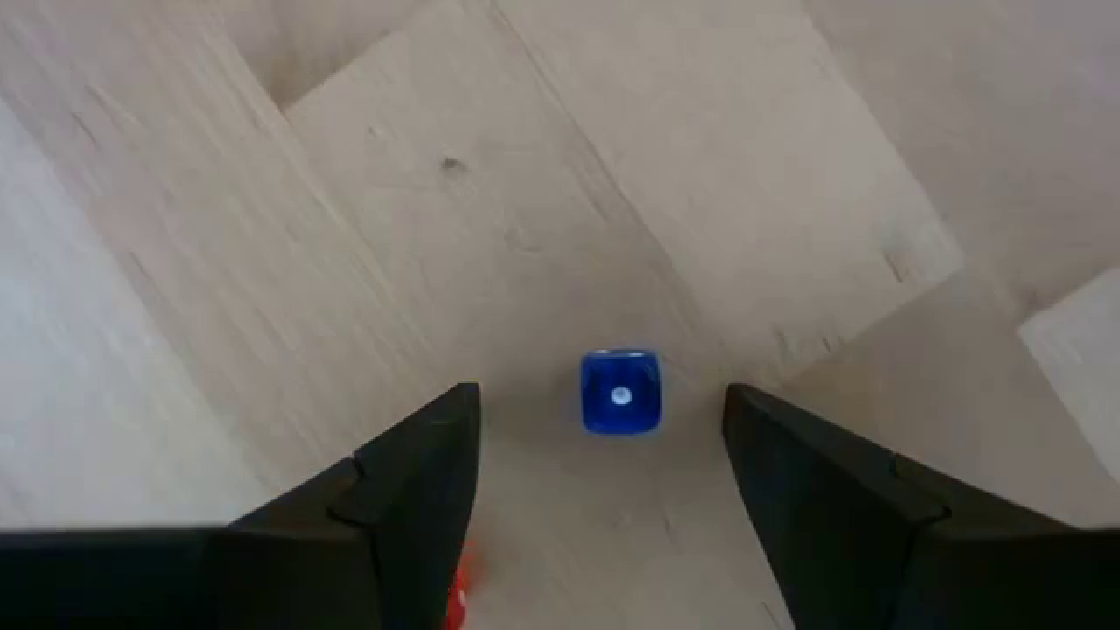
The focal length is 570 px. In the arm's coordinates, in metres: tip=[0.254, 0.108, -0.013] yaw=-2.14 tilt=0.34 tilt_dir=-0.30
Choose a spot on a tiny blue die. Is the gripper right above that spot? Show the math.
Tiny blue die: at (620, 392)
Spot straight below the gripper: (613, 406)
Gap right in the image ≈ 0.002 m
Gap up in the image ≈ 0.005 m
Image right, in the arm's axes = (cos(yaw), sin(yaw)) = (cos(-2.14), sin(-2.14)) = (-0.539, -0.842)
Image up, in the arm's axes = (-sin(yaw), cos(yaw)) = (0.842, -0.539)
Move = gap right · image right + gap up · image up = 0.002 · (-0.539, -0.842) + 0.005 · (0.842, -0.539) = (0.003, -0.004) m
Target = tip + move = (0.254, 0.108) + (0.003, -0.004) = (0.257, 0.104) m
Distance to move = √(0.003² + (-0.004)²) = 0.005 m
Lined up (within 0.02 m)? 0.005 < 0.02, so yes
